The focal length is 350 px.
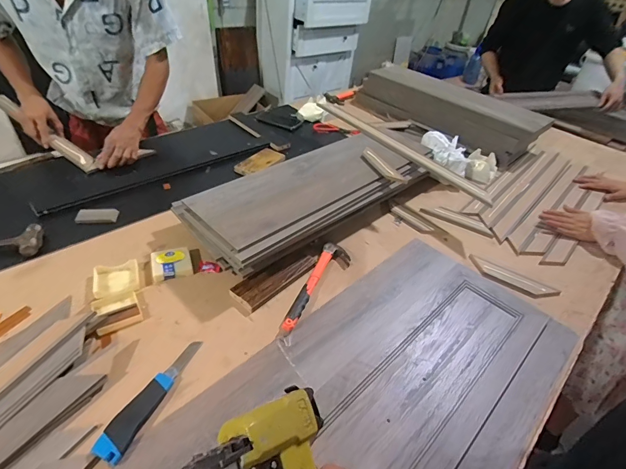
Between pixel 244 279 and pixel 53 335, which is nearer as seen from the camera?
pixel 53 335

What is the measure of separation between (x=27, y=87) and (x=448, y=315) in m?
1.239

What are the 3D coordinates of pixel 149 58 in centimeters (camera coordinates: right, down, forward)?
(-48.5, -52.3, 105.3)

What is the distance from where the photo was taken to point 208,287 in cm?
68.5

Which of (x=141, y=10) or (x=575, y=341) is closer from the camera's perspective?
(x=575, y=341)

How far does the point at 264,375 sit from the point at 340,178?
47.3 centimetres

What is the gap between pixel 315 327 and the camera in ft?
2.072

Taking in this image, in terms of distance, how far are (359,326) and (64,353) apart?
465 mm

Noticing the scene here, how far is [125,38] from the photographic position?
99.6 cm

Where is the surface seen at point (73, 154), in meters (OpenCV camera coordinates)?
(-0.646, -0.216, 0.958)

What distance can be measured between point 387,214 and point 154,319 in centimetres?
60.0

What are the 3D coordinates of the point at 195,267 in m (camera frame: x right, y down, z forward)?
(-0.240, 0.068, 0.726)

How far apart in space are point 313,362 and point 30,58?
119.6 centimetres

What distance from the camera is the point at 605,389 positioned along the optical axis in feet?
3.506

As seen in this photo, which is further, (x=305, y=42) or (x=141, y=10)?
(x=305, y=42)

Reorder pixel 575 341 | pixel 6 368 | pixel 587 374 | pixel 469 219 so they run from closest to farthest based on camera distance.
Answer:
pixel 6 368, pixel 575 341, pixel 469 219, pixel 587 374

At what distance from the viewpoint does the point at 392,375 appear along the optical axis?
0.568 m

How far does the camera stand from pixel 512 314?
0.688 meters

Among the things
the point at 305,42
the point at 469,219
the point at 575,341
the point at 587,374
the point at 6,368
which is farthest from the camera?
the point at 305,42

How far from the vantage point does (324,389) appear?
53.7cm

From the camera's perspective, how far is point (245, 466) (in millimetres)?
246

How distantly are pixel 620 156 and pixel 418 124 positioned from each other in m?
0.776

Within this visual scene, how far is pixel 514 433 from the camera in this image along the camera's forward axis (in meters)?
0.525
